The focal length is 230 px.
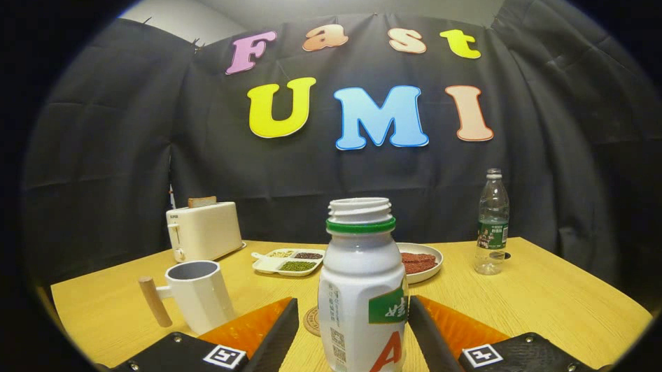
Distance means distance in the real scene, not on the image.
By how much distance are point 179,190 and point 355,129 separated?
3.003ft

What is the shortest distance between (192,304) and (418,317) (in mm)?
243

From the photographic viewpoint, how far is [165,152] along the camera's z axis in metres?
0.98

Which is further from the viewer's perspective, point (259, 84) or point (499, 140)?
point (259, 84)

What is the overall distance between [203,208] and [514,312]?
0.72 meters

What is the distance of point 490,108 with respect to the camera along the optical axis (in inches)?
27.34

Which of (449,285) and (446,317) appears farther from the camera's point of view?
(449,285)

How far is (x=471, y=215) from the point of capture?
70.9 cm

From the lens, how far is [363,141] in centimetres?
81.3

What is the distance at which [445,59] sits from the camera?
2.454ft

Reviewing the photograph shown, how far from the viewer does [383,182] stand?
79.1cm

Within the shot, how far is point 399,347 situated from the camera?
0.10m

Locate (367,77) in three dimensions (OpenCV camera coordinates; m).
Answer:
(0.132, -0.504, 0.822)

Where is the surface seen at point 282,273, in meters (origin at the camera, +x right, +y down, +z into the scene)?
(-0.104, 0.203, 0.433)

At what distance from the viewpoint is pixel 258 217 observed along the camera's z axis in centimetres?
89.6

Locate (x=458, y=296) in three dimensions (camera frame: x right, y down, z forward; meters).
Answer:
(0.196, 0.195, 0.277)

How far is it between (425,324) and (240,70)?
1.27 meters

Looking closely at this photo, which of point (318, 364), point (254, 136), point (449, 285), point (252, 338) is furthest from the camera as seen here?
point (254, 136)

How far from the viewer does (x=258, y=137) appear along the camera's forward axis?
0.91 metres

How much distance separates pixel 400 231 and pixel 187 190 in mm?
1003

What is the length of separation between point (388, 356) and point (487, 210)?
1.150 ft

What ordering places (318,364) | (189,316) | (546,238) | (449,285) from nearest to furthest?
(318,364) < (189,316) < (449,285) < (546,238)

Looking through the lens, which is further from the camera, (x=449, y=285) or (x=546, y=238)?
(x=546, y=238)
